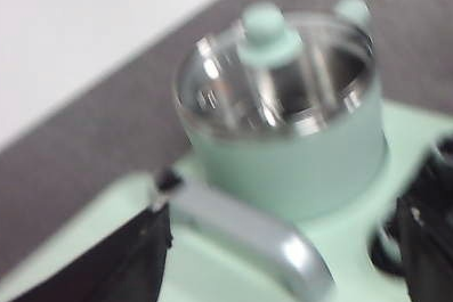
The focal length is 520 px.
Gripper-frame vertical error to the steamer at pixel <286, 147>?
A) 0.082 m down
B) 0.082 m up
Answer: A
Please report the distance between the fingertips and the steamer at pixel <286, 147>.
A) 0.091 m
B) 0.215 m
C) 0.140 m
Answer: B
